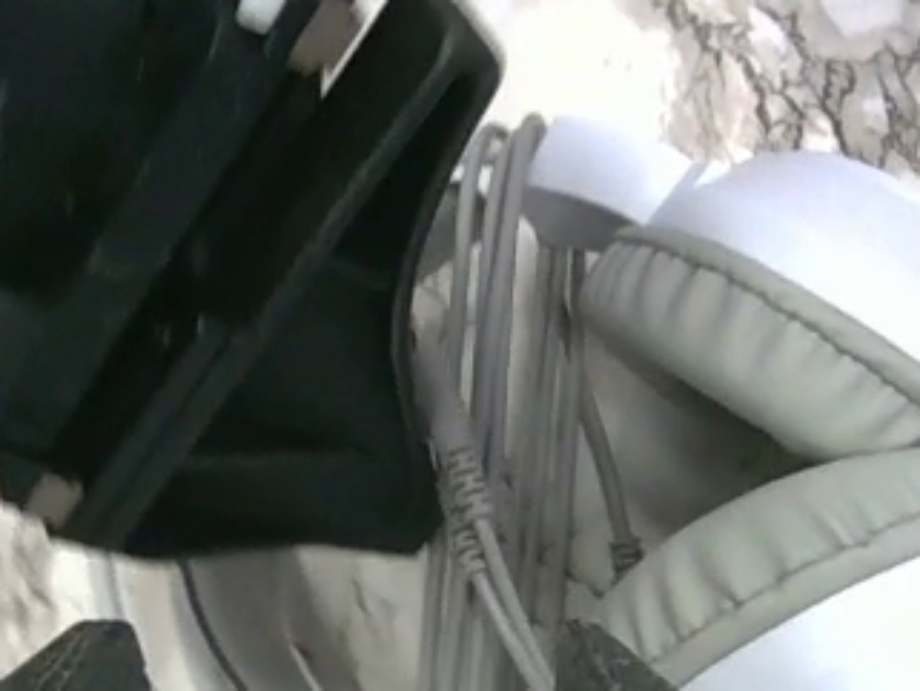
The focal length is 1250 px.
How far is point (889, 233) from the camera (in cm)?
22.3
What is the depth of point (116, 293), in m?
0.172
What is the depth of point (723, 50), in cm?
34.7
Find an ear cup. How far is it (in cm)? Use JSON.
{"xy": [849, 517], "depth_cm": 21.0}
